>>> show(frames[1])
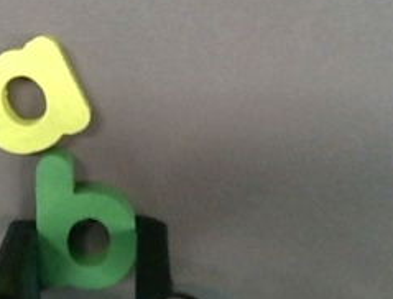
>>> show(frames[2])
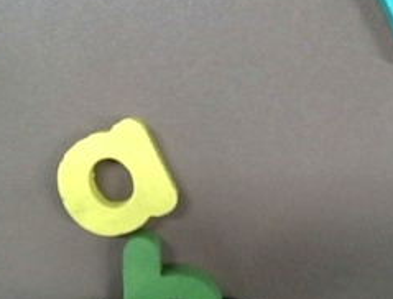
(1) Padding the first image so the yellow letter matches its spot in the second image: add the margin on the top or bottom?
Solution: top
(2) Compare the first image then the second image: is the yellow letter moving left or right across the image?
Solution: right
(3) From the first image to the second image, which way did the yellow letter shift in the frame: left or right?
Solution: right
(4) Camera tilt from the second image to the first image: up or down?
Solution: down
